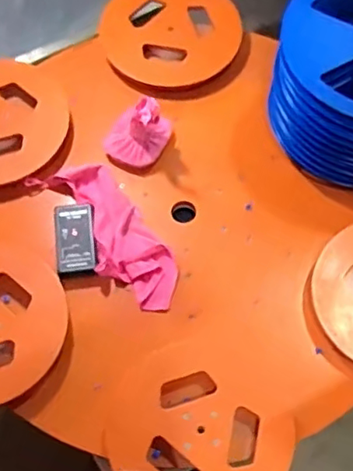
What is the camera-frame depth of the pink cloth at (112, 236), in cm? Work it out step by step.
Edge pixels: (61, 170), (169, 308)
Real size parallel to the image plane ≈ 30.8 cm
Size in pixels = √((169 - 61)² + (308 - 170)²) = 175 px
Focal length ≈ 580 px
Distance from the camera = focal length · real size / size in pixels = 580 · 30.8 / 175 = 102.1 cm
